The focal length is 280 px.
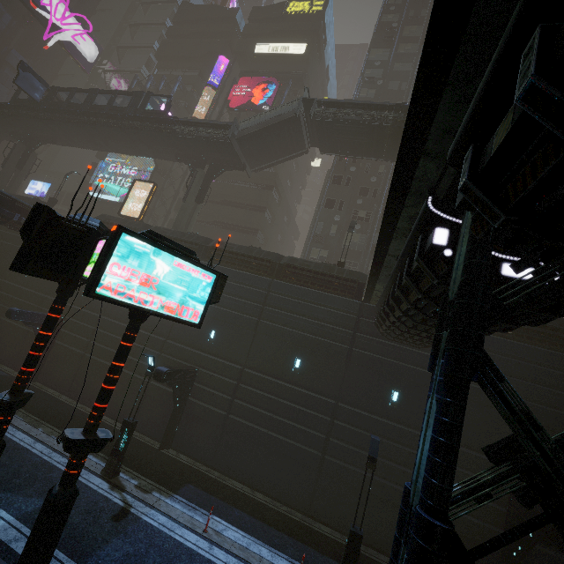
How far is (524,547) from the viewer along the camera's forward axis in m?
11.8

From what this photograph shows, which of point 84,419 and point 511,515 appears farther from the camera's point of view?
point 84,419

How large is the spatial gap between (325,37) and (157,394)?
173 feet

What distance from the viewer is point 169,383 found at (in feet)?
52.4

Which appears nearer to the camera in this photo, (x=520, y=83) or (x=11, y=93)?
(x=520, y=83)

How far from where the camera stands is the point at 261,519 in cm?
1342

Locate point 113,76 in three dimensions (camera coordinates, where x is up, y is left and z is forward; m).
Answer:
(39.93, 32.75, 54.72)

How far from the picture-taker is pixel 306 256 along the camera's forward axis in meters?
29.0

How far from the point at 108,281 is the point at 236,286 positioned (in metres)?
13.7

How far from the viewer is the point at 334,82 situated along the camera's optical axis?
52.2m

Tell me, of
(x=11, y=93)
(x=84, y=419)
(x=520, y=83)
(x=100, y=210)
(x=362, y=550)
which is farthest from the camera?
(x=11, y=93)

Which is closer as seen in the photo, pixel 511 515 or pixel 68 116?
pixel 511 515

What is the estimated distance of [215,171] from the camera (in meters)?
27.2

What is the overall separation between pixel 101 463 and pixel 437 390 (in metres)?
16.4

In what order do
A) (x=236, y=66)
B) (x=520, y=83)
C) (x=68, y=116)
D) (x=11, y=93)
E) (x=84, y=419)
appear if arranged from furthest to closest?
(x=11, y=93) > (x=236, y=66) > (x=68, y=116) > (x=84, y=419) > (x=520, y=83)

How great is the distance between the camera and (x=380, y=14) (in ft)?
116

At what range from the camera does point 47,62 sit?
61.8m

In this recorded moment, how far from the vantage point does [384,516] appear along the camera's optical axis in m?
14.2

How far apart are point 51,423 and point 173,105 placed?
42025 mm

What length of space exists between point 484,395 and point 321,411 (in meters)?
8.47

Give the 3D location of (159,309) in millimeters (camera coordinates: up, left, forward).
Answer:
(-625, 2769, 6352)

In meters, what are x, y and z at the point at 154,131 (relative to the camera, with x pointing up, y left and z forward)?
(14.27, 12.09, 26.78)

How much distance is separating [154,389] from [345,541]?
13.6 metres
